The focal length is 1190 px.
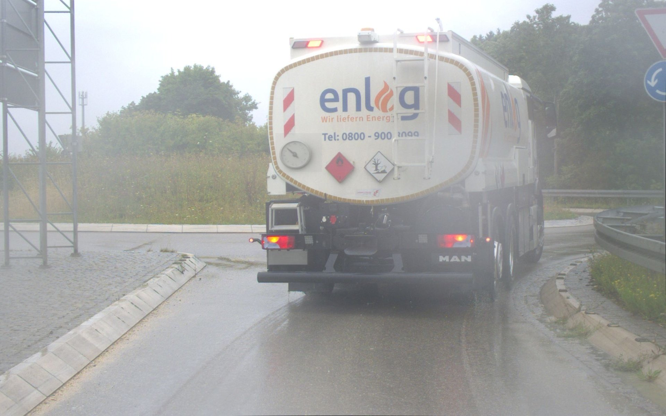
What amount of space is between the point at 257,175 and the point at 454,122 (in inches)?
86.8

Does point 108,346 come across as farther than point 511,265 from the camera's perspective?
No

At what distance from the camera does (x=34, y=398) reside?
25.2 ft

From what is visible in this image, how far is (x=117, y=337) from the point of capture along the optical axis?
10503 millimetres

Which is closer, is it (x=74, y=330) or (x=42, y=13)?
(x=74, y=330)

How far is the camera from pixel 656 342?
410 inches

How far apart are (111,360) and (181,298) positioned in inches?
176

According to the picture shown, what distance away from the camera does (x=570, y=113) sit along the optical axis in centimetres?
1240

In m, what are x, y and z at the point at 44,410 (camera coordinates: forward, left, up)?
(7.54, 1.82, -1.31)

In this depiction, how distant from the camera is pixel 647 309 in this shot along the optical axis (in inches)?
454

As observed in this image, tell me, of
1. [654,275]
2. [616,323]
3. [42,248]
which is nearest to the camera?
[654,275]

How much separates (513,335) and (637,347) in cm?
183

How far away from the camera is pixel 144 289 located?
42.4 ft

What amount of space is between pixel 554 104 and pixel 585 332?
2.37 meters

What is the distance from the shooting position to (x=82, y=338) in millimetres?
9820

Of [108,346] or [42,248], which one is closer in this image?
[108,346]

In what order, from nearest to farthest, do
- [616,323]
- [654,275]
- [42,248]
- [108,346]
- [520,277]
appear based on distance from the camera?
[108,346] → [654,275] → [616,323] → [520,277] → [42,248]

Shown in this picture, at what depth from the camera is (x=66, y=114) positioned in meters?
17.8

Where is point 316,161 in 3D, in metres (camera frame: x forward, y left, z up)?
(12.95, 0.15, 0.46)

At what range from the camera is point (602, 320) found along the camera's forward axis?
464 inches

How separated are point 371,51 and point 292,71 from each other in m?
0.97

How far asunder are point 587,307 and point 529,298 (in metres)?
0.62

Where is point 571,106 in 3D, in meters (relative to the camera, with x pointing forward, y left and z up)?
(12.30, -2.49, 0.99)
